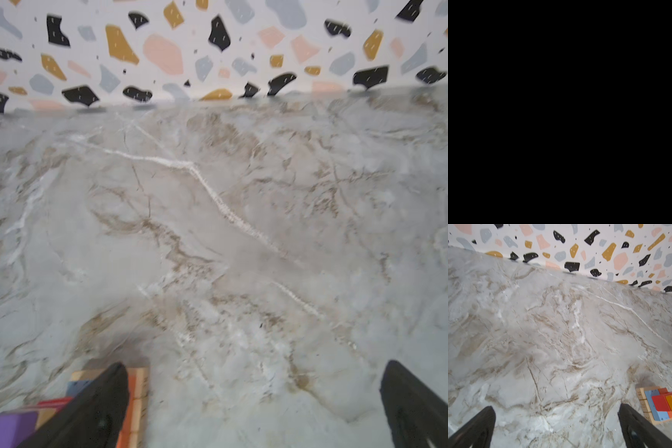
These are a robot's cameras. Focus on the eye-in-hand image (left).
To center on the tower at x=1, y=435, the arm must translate left.
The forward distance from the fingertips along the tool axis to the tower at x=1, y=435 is 1.0 inches.
